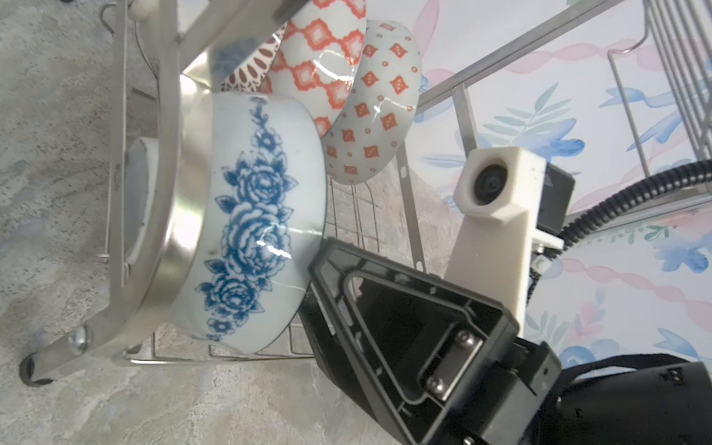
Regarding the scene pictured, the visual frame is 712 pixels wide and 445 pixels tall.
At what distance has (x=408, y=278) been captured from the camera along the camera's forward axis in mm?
158

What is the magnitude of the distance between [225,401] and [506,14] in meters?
0.484

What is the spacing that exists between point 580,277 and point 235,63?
0.892m

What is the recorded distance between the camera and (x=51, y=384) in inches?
6.99

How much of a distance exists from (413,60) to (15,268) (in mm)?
273

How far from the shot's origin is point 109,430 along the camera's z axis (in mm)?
193

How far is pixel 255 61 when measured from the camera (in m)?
0.202

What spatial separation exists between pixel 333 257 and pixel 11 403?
0.559 feet

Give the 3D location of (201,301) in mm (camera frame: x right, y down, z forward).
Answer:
(-59, 28, 144)

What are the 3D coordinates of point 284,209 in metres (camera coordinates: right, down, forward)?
(-0.027, -0.004, 0.146)

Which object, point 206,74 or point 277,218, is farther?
point 277,218

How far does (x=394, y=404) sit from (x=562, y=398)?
0.362 feet

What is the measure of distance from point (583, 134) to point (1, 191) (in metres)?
0.728

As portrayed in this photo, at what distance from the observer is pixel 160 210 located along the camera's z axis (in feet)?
0.353

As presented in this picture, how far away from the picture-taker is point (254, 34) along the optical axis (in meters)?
0.111

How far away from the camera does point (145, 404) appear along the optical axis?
214 mm

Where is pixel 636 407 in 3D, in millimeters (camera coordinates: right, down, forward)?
(124, 79, 193)

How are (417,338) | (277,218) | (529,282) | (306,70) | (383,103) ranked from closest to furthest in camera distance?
(277,218), (417,338), (529,282), (306,70), (383,103)

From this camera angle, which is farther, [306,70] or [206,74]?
[306,70]

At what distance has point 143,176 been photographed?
14.6 centimetres

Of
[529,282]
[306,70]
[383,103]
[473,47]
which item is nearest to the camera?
[529,282]

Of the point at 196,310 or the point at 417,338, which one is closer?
the point at 196,310

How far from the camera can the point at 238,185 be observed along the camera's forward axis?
0.461 ft
